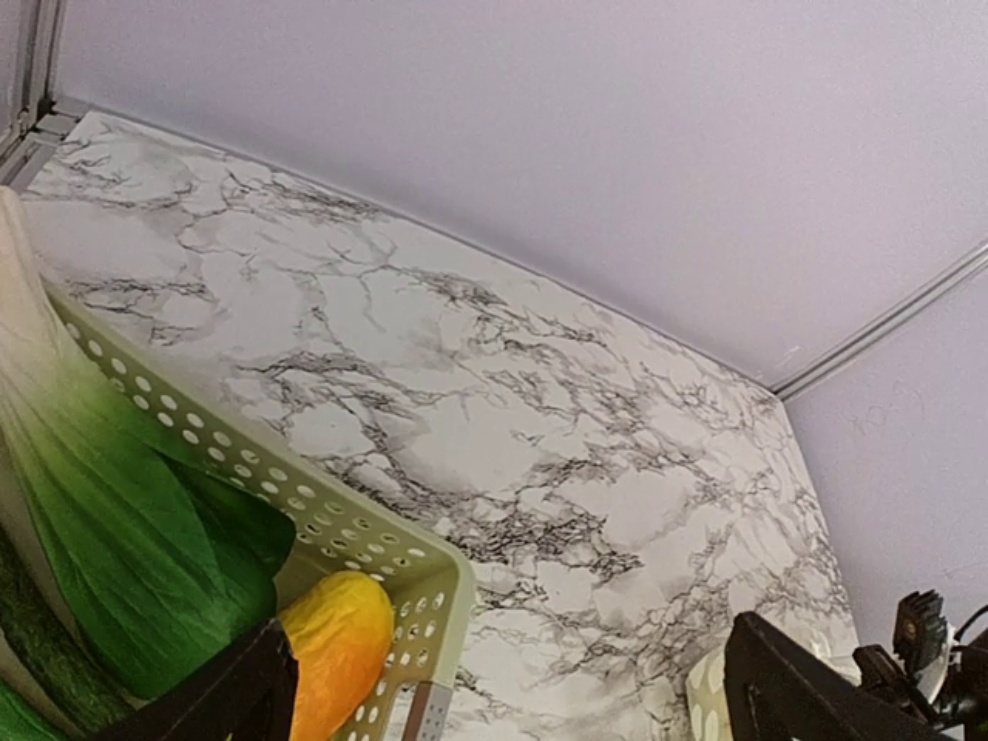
Operator: Suppose the robot is aiming for the green vegetable at pixel (108,524) but is positioned above the orange carrot at pixel (332,649) by mistake. To fix this, should it move right or left?
Robot: Left.
Operator: For someone facing the lens head-on, which arm, left or right, could reach the green vegetable at pixel (108,524) without crossing their body?
Robot: Right.
Operator: Using top-left origin pixel coordinates, which of the green vegetable at pixel (108,524) or the orange carrot at pixel (332,649) has the maximum vertical coordinate?
Robot: The orange carrot.
